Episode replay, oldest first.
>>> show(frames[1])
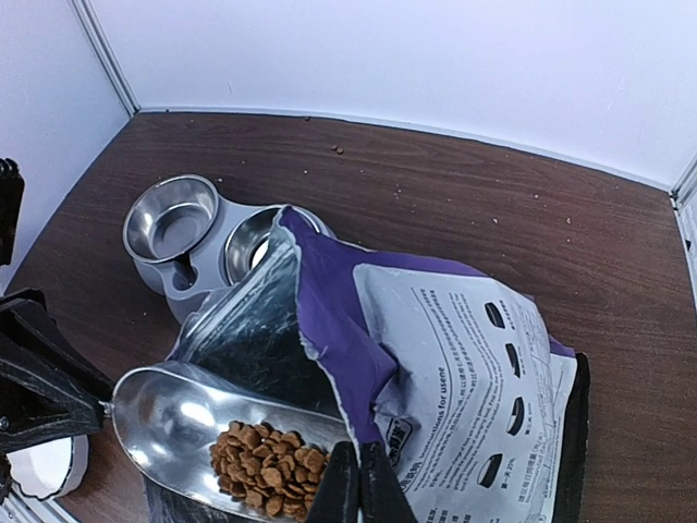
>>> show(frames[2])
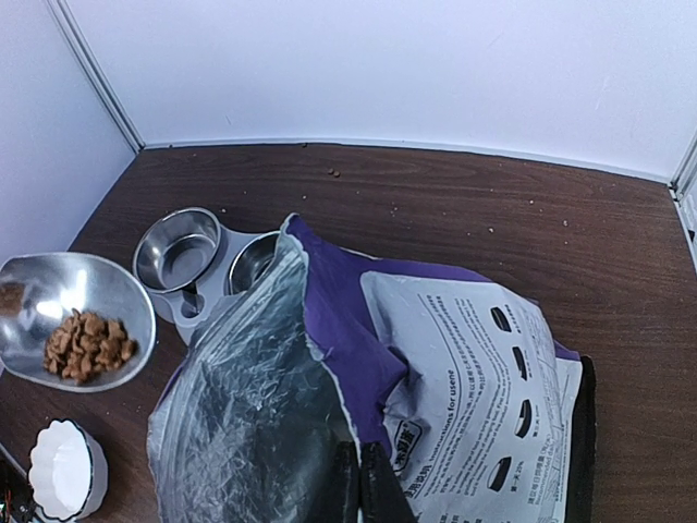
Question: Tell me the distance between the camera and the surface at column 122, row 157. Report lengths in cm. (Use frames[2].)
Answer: about 77.2 cm

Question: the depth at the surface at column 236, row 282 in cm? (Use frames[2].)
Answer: about 43.4 cm

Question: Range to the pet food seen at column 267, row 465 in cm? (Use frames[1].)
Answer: about 12.5 cm

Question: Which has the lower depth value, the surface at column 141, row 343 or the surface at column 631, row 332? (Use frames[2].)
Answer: the surface at column 141, row 343

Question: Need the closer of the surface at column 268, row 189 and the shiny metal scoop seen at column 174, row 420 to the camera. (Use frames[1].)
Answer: the shiny metal scoop seen at column 174, row 420

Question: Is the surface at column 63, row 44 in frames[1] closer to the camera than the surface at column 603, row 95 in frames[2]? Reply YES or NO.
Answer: NO

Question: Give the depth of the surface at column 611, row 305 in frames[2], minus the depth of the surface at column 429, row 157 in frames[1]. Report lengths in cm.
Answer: -16.2 cm

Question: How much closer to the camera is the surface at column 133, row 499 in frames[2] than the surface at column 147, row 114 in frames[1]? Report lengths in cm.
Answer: 37.8 cm

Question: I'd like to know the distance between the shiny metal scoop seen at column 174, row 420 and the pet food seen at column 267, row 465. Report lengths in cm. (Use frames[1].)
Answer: about 4.5 cm

